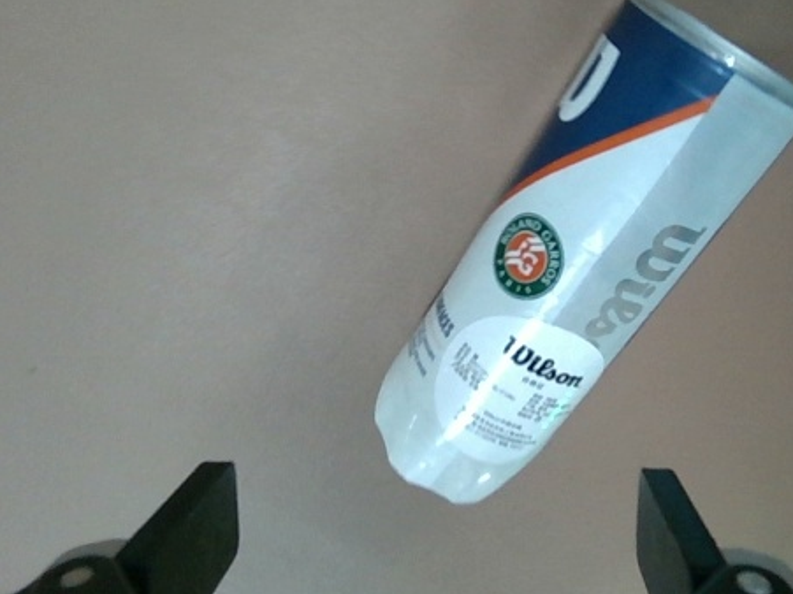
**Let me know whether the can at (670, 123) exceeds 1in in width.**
yes

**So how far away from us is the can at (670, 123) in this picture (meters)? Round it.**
0.21m

